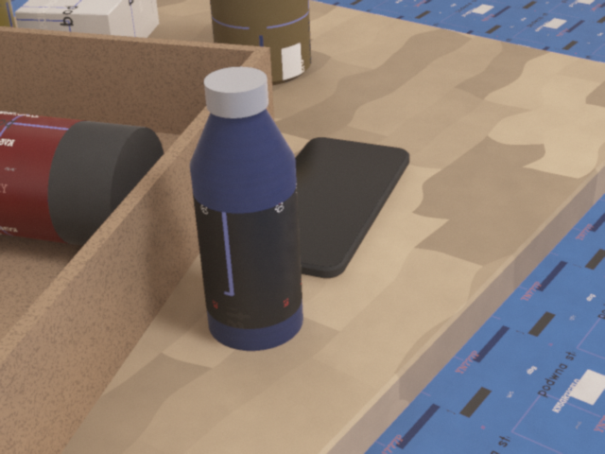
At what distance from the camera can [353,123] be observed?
0.746 metres

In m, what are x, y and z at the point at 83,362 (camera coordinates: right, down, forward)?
(-0.106, 0.066, 0.475)

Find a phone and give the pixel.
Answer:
(341, 199)

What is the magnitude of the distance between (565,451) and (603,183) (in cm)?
69.2

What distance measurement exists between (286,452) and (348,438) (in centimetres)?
3.4

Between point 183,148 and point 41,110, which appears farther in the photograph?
point 41,110

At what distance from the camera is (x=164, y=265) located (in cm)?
55.5

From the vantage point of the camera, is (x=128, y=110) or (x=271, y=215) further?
(x=128, y=110)

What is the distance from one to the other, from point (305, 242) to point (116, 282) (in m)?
0.137

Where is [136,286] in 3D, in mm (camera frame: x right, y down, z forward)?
(-88, 31, 522)

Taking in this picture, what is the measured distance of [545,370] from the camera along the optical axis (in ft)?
4.664

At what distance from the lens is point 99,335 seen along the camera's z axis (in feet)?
1.601

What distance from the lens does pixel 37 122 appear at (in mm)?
588

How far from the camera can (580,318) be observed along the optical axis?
1520 mm

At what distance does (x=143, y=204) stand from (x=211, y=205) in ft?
0.181

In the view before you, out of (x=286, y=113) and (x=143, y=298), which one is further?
(x=286, y=113)

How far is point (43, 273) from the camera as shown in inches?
23.11

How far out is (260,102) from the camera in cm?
46.3
